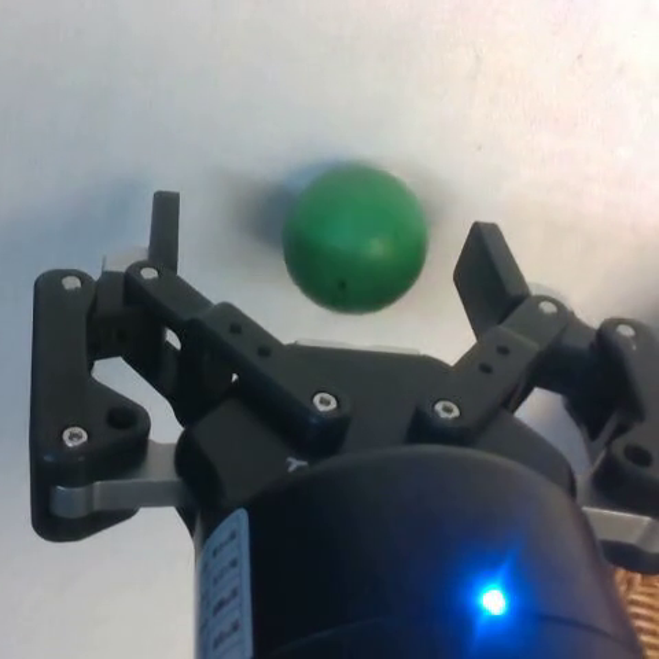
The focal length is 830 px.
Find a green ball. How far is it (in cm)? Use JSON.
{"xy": [354, 238], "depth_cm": 23.2}
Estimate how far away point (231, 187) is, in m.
0.268
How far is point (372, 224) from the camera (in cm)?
23.2
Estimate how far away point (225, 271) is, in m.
0.290
